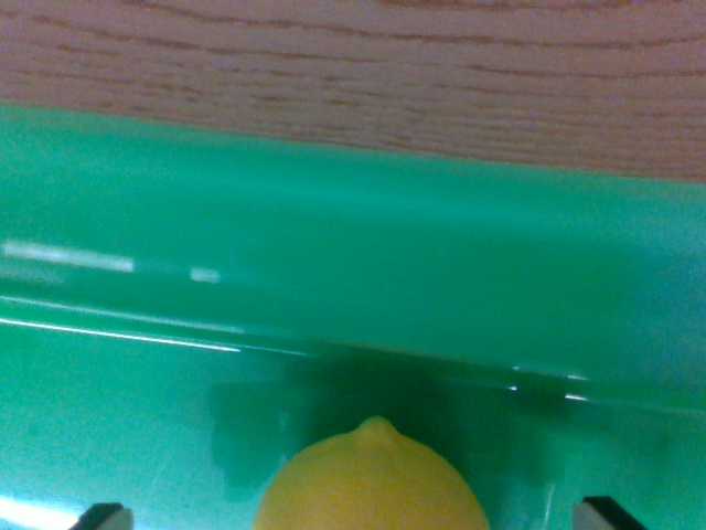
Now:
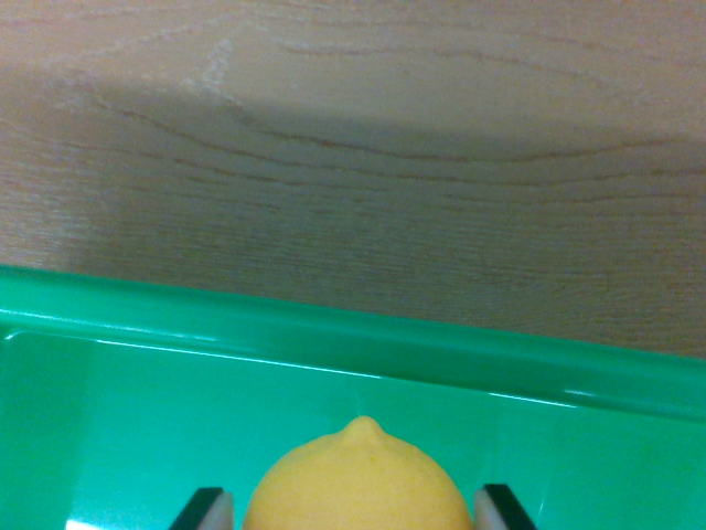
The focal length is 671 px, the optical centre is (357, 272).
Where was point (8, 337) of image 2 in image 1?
out of view
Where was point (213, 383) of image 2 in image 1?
[95, 377]
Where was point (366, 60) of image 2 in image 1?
out of view
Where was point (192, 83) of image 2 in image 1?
out of view
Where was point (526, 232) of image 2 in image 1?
[606, 129]
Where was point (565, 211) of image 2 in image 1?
[670, 93]
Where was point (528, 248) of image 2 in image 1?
[609, 156]
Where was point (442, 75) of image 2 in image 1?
out of view
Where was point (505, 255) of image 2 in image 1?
[570, 168]
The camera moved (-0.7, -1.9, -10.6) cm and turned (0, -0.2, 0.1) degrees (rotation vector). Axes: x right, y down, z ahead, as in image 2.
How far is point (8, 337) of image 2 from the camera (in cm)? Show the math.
In image 1: out of view, so can't triangulate
Depth by eye ≈ 28.7 cm
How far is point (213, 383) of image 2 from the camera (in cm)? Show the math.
In image 1: (95, 377)
Lens distortion: small
Without the rotation = (95, 377) rotated by (0, 0.2, -0.1) degrees = (98, 377)
Disparity in x = 98 - 213 = -115 px
Pixels from centre = 98 - 357 = -259 px
Depth = (focal length · move right - pixels from centre · move ahead) / disparity = (671 · (-0.7) - (-259) · (-10.6)) / (-115) = (-469.7 - 2745.4) / (-115) = -3215.1 / (-115) = 28.0 cm
